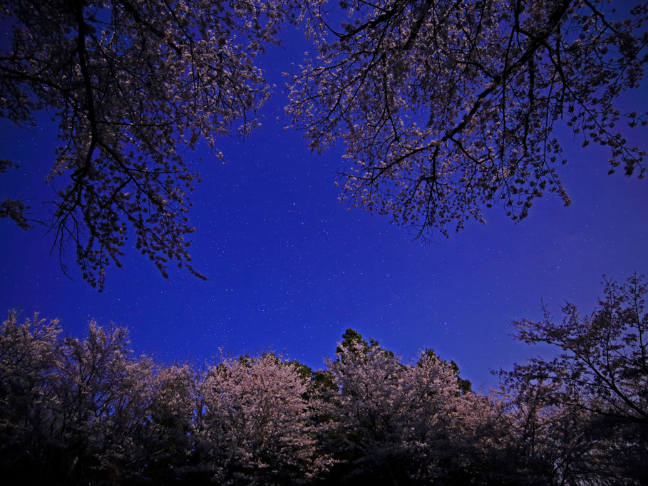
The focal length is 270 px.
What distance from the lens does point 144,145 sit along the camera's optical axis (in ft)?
16.6

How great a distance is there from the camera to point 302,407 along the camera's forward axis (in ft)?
40.5

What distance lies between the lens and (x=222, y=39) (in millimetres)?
4868

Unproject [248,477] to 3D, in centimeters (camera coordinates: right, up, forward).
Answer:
(-266, -808, 920)

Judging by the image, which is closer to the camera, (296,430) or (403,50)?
(403,50)

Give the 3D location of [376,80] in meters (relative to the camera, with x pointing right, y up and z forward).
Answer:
(0.99, 3.15, 5.31)

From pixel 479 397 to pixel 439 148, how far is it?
45.8 ft

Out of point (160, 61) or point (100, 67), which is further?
point (160, 61)

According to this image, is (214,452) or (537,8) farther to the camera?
(214,452)

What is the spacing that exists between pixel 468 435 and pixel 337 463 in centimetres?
545

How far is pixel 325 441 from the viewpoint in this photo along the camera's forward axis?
1149cm

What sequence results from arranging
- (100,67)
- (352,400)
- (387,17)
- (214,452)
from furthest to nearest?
(352,400), (214,452), (387,17), (100,67)

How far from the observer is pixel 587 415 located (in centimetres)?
1026

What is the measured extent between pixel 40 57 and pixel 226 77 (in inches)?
113

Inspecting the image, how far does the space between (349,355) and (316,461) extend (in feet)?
14.1

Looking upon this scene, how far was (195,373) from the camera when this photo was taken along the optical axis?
38.4 ft

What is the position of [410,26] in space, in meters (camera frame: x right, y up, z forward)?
(1.53, 3.92, 5.01)

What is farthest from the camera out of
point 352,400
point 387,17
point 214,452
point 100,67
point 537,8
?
point 352,400

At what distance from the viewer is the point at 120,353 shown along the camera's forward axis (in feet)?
32.0

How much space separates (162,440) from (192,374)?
8.03ft

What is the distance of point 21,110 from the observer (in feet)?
13.6

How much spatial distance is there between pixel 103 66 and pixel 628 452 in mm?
16373

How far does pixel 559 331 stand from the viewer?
31.2 feet
